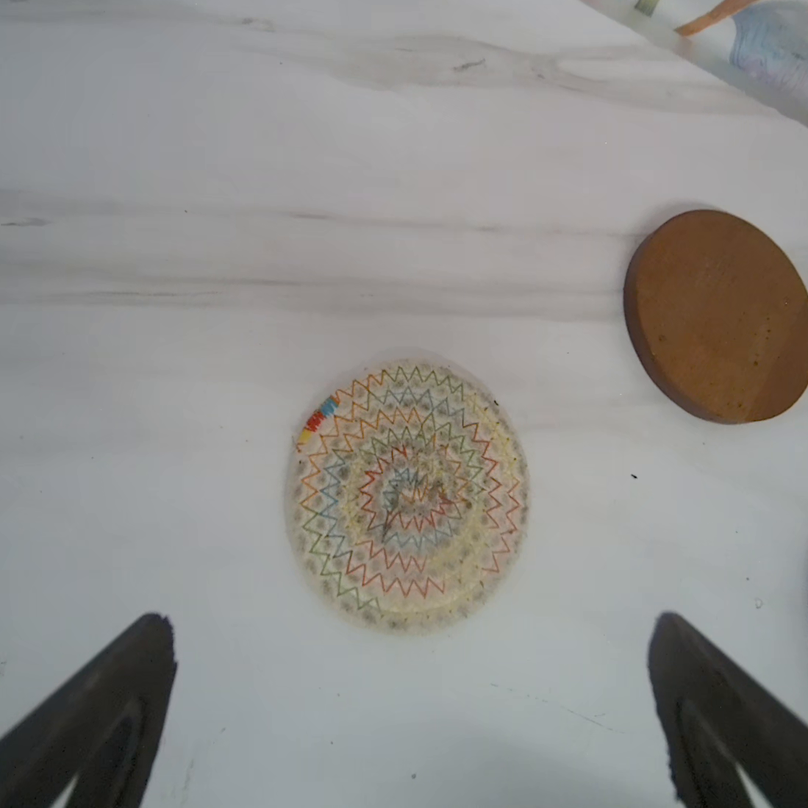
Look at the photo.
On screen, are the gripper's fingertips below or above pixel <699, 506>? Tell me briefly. In the photo, the gripper's fingertips are below pixel <699, 506>.
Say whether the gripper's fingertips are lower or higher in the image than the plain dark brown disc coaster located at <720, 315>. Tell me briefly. The gripper's fingertips are lower in the image.
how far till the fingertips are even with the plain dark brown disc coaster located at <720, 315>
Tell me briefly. About 17.3 cm.
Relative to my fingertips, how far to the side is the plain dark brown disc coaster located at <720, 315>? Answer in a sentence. My estimate is 15.7 cm to the right.
